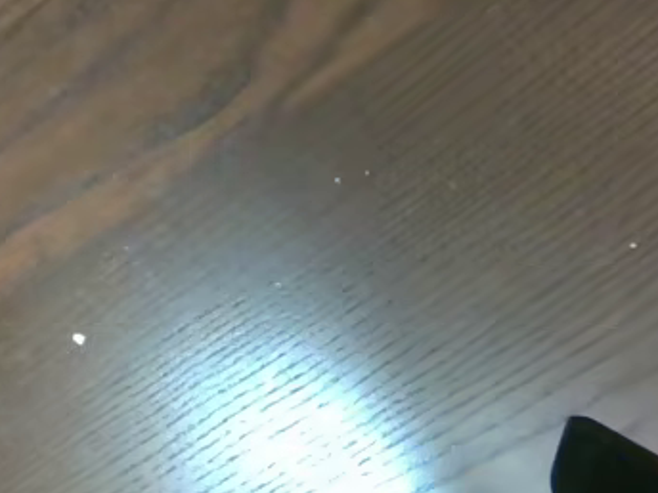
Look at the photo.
Q: The spot at column 152, row 444 — depth? In millimetres, please.
A: ~243 mm
Q: The wooden table at column 268, row 180 — depth? In millimetres, please.
A: ~223 mm
Q: The spot at column 490, row 272 — depth? In millimetres, please.
A: ~242 mm
Q: The spot at column 287, row 289 — depth? In millimetres, please.
A: ~234 mm
Q: The spot at column 461, row 144 — depth? In millimetres, please.
A: ~228 mm
